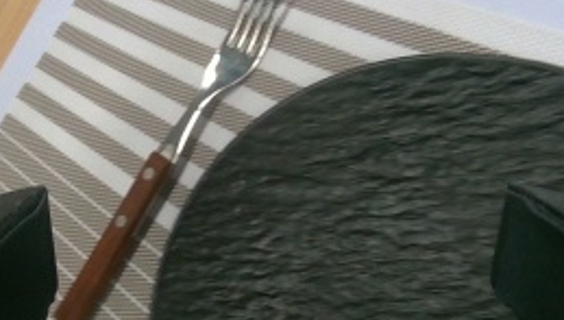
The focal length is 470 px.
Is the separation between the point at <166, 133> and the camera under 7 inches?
Nope

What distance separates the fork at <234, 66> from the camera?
9.3 inches

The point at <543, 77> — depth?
6.7 inches

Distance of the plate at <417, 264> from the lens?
7.0 inches

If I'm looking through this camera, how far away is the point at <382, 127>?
7.5 inches

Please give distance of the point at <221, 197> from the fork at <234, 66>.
2.9 inches

